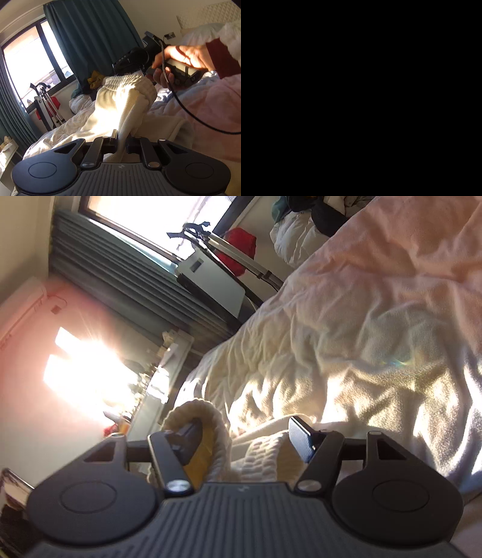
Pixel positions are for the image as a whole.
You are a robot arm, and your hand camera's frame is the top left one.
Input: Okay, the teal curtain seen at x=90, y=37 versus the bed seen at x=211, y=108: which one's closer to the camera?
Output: The bed
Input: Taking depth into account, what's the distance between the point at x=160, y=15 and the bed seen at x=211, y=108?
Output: Around 170.5 cm
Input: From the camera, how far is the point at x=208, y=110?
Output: Around 21.2 cm
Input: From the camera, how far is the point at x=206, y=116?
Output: Around 20.4 cm
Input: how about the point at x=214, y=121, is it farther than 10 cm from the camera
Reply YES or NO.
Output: YES
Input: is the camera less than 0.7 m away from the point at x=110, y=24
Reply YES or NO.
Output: NO
